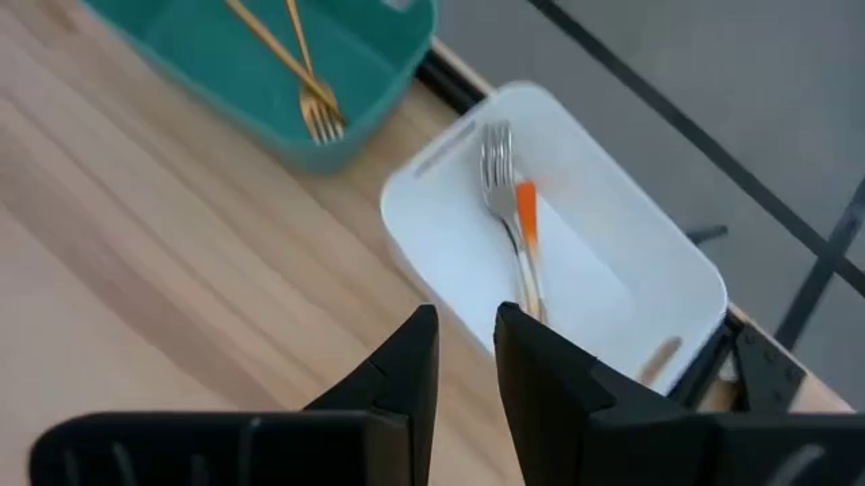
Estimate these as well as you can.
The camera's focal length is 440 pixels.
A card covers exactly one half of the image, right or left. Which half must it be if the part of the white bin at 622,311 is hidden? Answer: right
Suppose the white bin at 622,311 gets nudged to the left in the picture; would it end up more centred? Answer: yes
